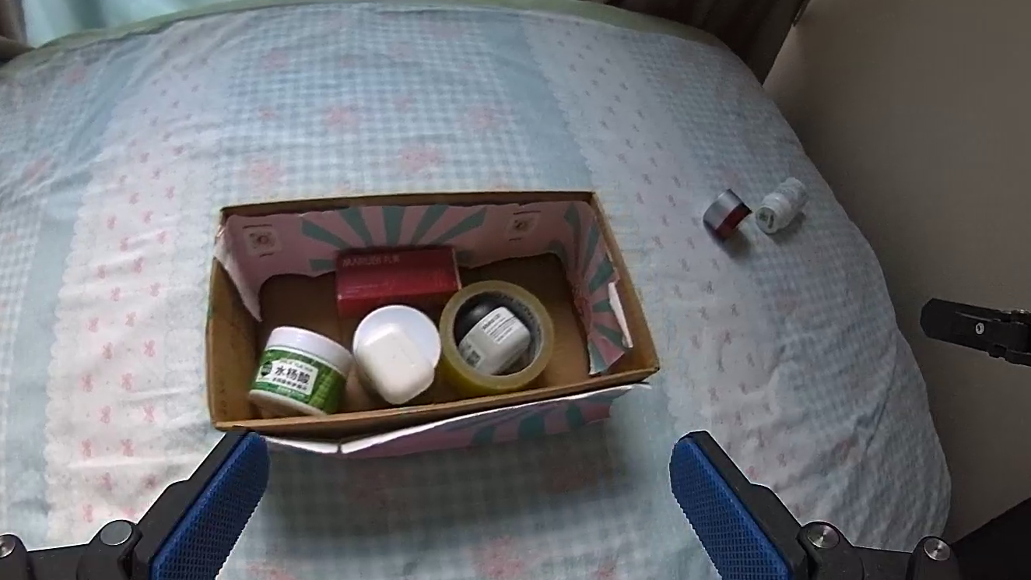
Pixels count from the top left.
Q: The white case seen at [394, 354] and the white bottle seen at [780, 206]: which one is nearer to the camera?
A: the white case
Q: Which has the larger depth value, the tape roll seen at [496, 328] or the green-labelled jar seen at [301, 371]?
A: the tape roll
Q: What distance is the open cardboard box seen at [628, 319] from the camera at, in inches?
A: 14.4 in
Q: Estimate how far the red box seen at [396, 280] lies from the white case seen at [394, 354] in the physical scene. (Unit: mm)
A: 76 mm
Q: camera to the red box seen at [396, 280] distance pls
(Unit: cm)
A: 39.9 cm
